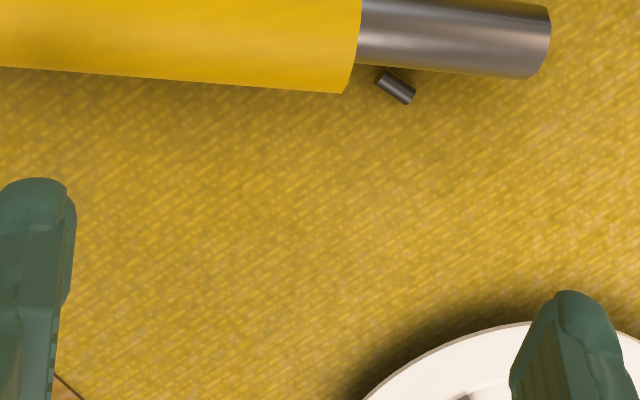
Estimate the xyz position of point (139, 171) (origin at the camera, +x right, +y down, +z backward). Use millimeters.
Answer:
(-53, -8, -174)

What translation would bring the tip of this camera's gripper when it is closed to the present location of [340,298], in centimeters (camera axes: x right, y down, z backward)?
(0.9, 1.2, -6.4)

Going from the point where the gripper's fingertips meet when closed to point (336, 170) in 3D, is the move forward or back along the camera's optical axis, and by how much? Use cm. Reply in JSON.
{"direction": "forward", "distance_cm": 4.7}

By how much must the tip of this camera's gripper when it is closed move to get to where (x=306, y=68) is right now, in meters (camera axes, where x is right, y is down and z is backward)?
(-0.001, -0.050, -0.002)

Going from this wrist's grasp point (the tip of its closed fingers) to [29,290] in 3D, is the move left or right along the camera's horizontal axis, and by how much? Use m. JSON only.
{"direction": "left", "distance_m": 0.043}

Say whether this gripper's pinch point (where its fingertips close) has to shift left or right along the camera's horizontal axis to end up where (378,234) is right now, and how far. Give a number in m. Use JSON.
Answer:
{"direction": "right", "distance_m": 0.021}

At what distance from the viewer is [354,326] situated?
204mm

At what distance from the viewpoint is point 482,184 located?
0.189 metres

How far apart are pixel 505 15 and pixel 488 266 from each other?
0.288 feet

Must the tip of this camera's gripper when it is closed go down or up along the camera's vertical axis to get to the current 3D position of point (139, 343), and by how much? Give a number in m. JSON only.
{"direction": "down", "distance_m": 0.027}

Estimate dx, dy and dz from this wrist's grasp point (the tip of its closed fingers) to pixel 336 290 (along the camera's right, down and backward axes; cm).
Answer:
(0.8, 1.0, -6.3)

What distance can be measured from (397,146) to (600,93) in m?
0.064

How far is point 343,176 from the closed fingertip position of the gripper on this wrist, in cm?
5.6

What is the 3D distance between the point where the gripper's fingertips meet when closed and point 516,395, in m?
0.053

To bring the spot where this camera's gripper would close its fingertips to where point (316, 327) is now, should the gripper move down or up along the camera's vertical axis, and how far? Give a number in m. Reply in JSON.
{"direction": "down", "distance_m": 0.023}

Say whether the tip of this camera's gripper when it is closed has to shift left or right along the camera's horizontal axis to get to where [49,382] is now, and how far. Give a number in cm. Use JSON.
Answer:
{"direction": "left", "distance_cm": 4.1}

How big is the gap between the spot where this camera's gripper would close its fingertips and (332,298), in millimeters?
66

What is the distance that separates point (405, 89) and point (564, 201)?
0.069 metres

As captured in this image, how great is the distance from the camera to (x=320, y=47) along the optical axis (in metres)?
0.132

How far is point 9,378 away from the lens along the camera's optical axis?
0.082 meters
